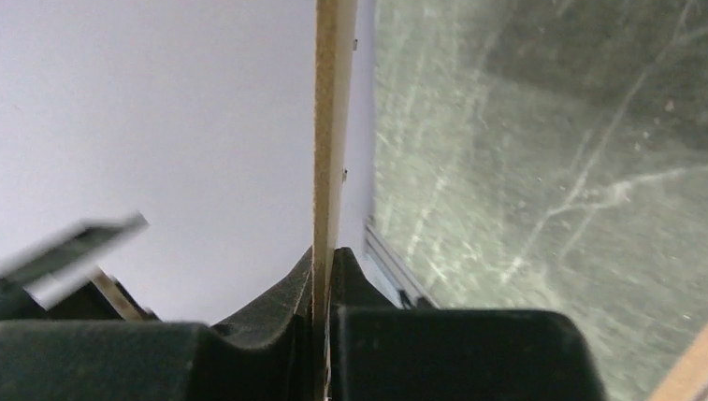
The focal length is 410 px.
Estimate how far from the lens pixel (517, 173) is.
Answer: 35.9 cm
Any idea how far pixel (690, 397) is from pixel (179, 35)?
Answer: 58.1 cm
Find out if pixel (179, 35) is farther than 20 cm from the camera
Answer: yes
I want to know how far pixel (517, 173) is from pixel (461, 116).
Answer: 9.2 cm
